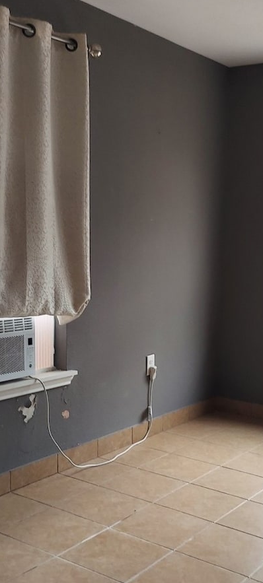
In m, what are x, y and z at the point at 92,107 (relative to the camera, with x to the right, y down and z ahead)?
(-0.20, -0.93, 3.46)

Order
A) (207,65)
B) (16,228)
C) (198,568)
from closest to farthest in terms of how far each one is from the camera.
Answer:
(198,568)
(16,228)
(207,65)

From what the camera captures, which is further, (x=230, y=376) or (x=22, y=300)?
(x=230, y=376)

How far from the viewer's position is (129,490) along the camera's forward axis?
10.5 feet

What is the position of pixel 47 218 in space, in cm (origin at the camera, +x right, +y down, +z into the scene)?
(-36, -32, 295)

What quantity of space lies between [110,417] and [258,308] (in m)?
1.39

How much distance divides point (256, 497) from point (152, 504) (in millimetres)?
515

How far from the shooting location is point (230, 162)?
4641mm

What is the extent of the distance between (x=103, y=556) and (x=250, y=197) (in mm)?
2777

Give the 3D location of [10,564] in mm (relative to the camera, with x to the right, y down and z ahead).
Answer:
(-446, 1003, 2436)

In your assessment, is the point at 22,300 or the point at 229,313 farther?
the point at 229,313

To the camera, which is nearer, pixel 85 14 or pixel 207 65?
pixel 85 14

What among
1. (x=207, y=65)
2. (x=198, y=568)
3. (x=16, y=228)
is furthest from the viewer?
(x=207, y=65)

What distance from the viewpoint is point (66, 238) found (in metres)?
3.13

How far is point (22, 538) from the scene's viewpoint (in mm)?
2644

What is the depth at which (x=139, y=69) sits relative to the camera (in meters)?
3.77

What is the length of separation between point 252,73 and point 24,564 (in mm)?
3410

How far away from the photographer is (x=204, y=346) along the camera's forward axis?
4610mm

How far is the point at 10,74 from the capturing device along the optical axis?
282cm

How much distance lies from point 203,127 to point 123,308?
54.9 inches

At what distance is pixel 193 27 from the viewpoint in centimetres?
370

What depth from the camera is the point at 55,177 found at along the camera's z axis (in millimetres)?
3063

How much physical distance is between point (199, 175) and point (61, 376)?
1.75 m
